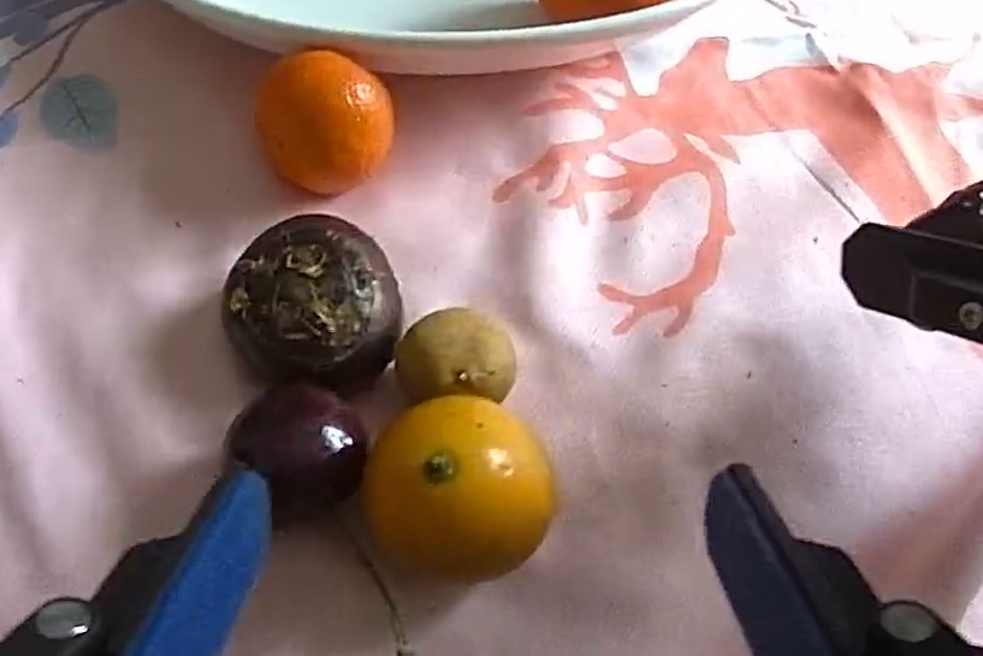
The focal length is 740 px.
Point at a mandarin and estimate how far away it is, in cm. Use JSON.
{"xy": [325, 120], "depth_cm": 17.5}
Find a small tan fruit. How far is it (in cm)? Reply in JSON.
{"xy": [455, 355], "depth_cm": 14.9}
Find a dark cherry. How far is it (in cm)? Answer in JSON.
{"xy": [298, 443], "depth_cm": 13.5}
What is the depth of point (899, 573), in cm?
14.1
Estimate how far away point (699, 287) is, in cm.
18.6
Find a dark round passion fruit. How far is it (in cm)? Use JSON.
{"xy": [313, 299], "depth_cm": 15.4}
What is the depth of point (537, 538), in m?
0.13
